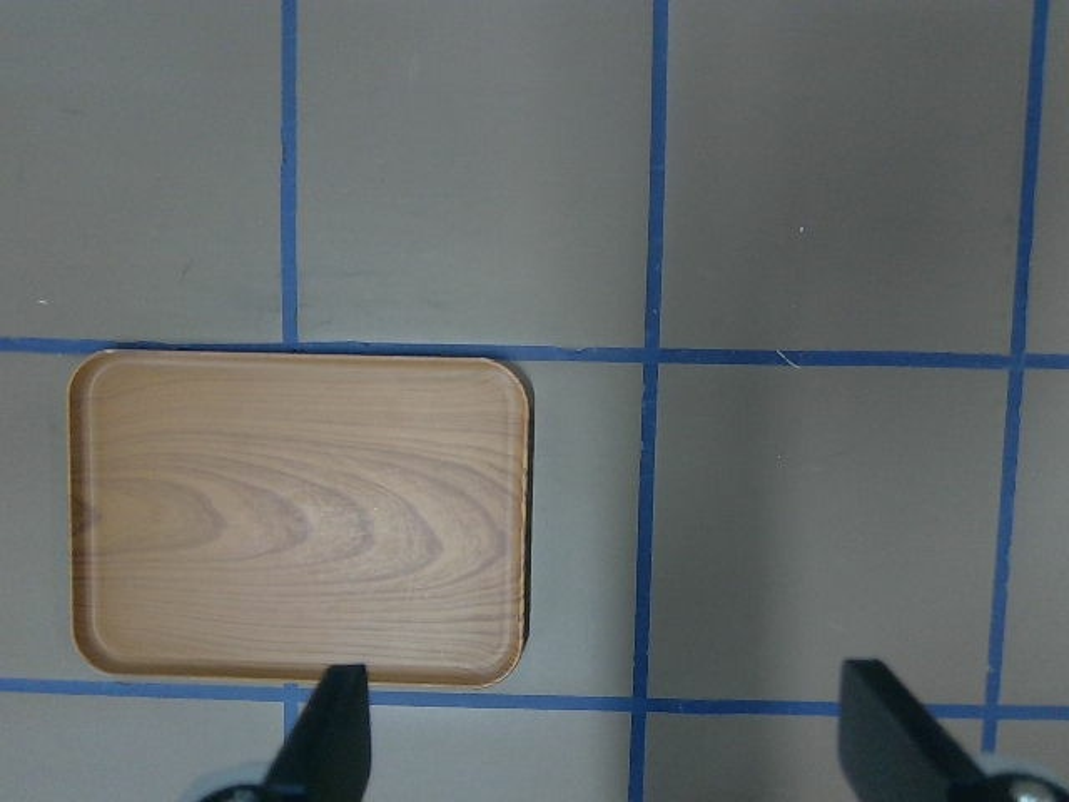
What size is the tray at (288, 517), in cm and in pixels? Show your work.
Real size ~ 31.2 cm
Edge pixels: (70, 510), (526, 524)
Size in pixels = sqrt((526 - 70)**2 + (524 - 510)**2) = 456 px
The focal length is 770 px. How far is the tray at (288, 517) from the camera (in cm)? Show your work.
Distance = focal length * real size / size in pixels = 770 * 31.2 / 456 = 52.7 cm
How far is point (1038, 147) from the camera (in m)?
0.51
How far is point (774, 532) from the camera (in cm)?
52.7
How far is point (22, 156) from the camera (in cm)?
51.7
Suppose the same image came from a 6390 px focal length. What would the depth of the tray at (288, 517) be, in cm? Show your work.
Distance = focal length * real size / size in pixels = 6390 * 31.2 / 456 = 437.2 cm
